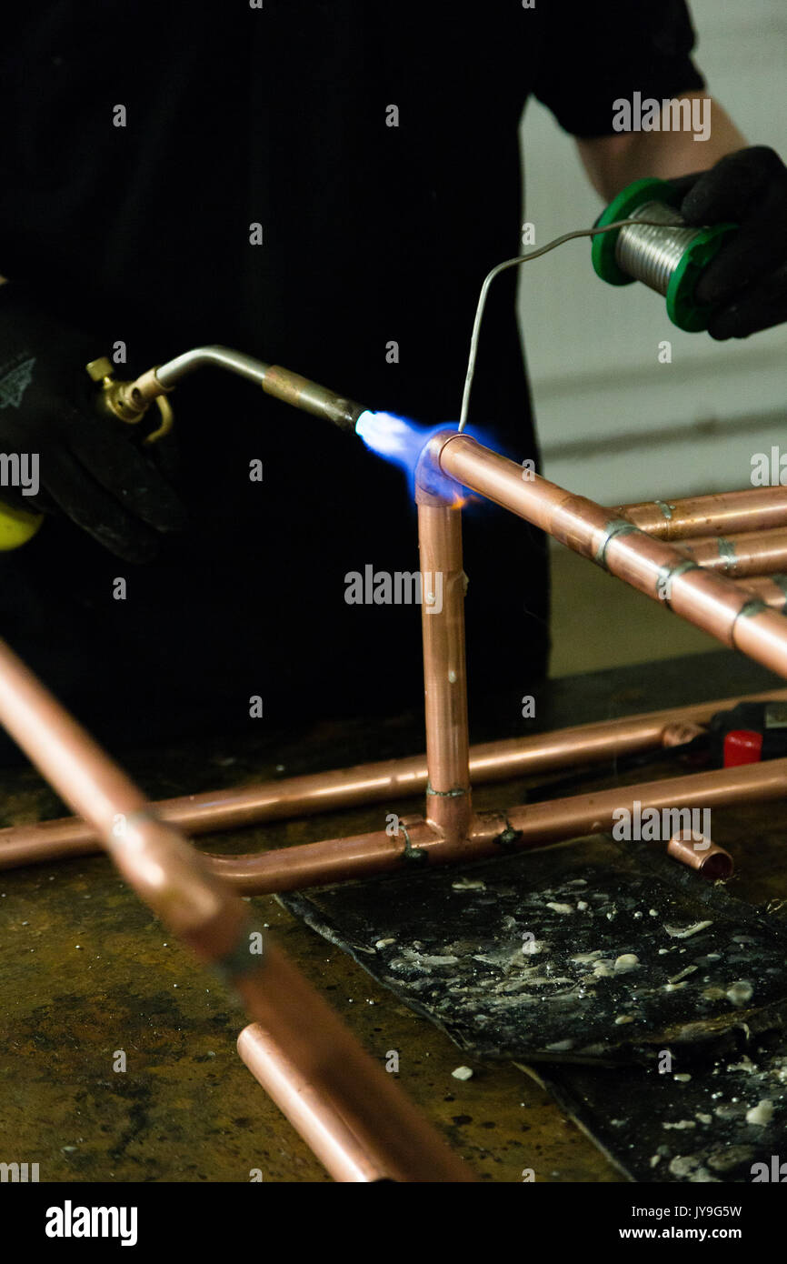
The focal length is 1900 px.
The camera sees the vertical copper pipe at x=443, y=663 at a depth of 36.5 inches.
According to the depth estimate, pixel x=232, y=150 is 43.8 inches from the camera.
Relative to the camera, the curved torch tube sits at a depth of 36.8 inches.
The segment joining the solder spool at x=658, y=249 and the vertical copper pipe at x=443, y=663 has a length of 10.2 inches.
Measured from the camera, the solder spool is 39.5 inches away.
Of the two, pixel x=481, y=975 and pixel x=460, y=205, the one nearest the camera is pixel x=481, y=975.
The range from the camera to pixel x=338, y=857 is 36.9 inches.
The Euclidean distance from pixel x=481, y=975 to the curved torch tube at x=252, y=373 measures 12.3 inches.
